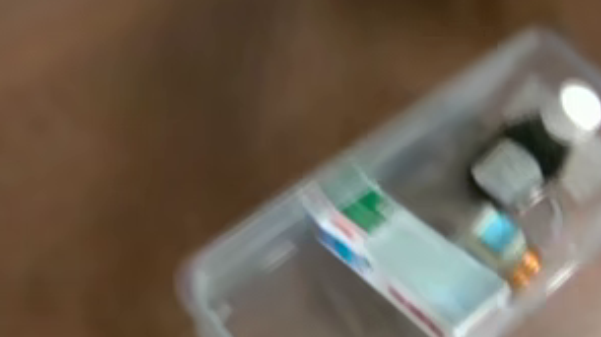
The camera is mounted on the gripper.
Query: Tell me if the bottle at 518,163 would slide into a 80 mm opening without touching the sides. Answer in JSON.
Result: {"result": true}
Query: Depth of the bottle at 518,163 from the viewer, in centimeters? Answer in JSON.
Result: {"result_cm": 45.7}
